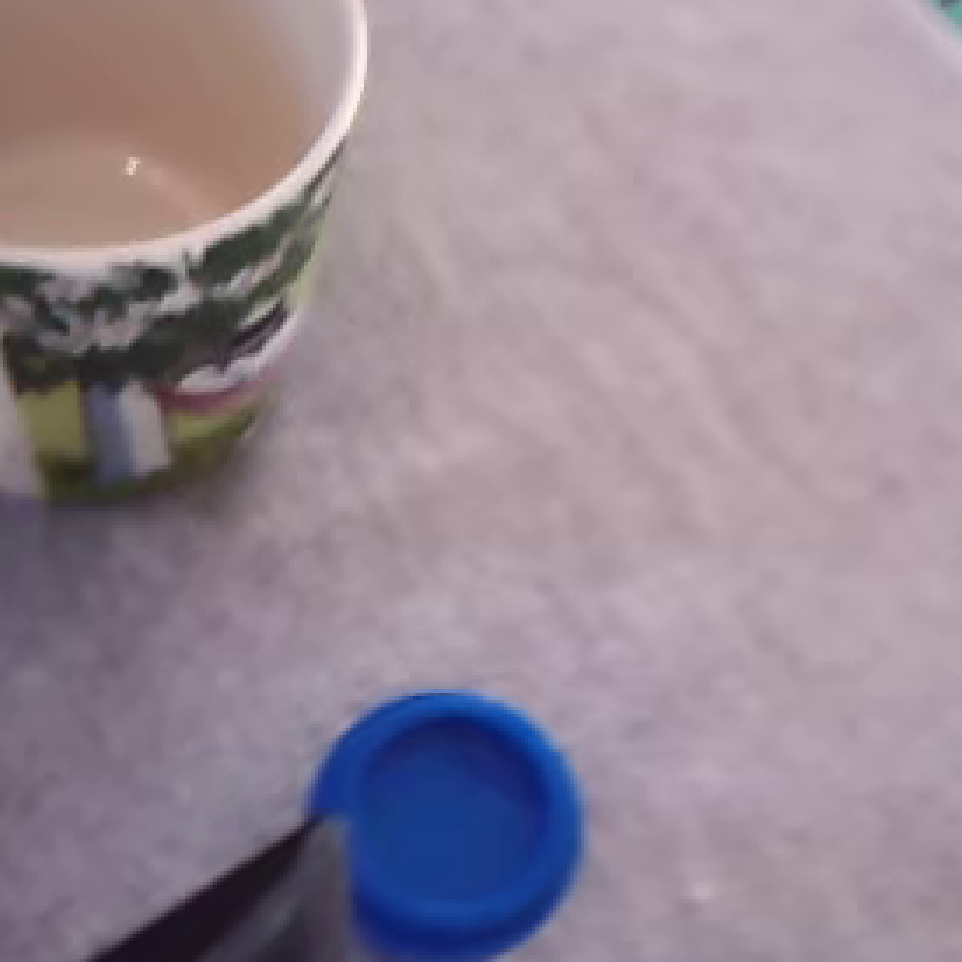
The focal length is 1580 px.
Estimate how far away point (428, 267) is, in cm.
28.8
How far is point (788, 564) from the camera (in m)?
0.282
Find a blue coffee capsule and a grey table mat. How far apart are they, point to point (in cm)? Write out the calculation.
Blue coffee capsule: at (442, 823), depth ≈ 20.7 cm
Grey table mat: at (844, 460), depth ≈ 29.5 cm
Offset across the image ≈ 8.0 cm
Depth offset = 29.5 − 20.7 = 8.8 cm
Straight-line distance = √(offset across the image² + depth offset²) = √(8.0² + 8.8²) = 11.9 cm
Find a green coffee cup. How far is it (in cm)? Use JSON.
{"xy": [29, 145], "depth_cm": 26.8}
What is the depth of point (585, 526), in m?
0.274
